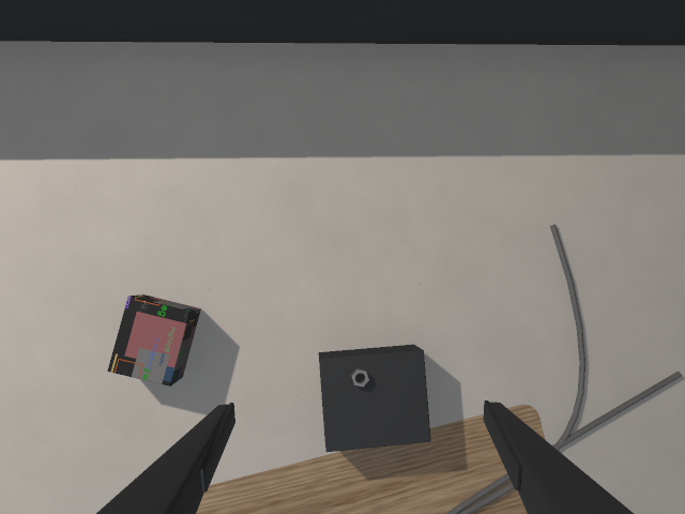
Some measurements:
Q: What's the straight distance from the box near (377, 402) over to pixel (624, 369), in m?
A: Estimated: 0.249 metres.
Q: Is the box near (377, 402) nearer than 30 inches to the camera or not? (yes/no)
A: Yes.
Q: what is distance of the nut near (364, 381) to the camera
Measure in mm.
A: Roughly 423 millimetres.
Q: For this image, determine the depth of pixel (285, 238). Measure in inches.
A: About 18.6 inches.
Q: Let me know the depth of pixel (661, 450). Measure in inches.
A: 19.1 inches, roughly.
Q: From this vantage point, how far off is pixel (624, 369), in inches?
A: About 19.2 inches from the camera.
